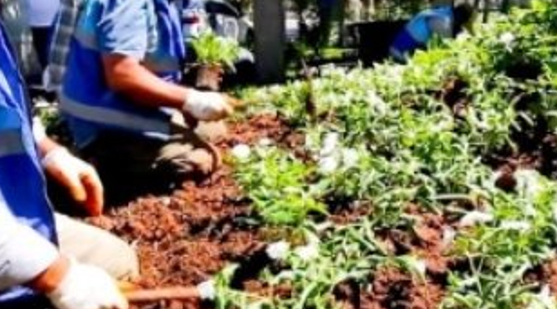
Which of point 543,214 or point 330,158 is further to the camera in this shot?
point 330,158

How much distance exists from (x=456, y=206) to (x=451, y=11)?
8.10m

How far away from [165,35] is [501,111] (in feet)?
5.84

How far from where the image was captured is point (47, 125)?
5.75 metres

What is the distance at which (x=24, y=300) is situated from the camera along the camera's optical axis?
226 cm

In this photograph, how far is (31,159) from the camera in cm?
221

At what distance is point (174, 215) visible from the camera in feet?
10.9

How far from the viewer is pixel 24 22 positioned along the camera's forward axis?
913 cm

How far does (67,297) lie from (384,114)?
172 centimetres

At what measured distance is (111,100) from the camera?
12.4 ft

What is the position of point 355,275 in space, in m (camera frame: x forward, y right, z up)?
(2.18, 0.21, -0.33)

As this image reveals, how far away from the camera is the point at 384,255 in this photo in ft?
7.58

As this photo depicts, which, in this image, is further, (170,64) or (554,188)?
(170,64)

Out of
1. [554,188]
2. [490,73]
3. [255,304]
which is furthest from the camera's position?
[490,73]

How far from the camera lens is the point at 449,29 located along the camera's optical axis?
937 cm

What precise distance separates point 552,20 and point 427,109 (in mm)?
945

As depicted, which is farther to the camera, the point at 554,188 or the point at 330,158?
the point at 330,158

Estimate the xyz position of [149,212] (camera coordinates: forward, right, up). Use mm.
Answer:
(3478, -564, -249)

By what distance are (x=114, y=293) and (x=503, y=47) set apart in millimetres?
2353

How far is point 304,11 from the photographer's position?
31866 millimetres

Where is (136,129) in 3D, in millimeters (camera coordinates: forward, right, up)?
(3805, -683, 126)

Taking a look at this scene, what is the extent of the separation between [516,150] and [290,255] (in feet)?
3.85

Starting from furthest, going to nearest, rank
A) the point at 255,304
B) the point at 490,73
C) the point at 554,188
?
1. the point at 490,73
2. the point at 554,188
3. the point at 255,304
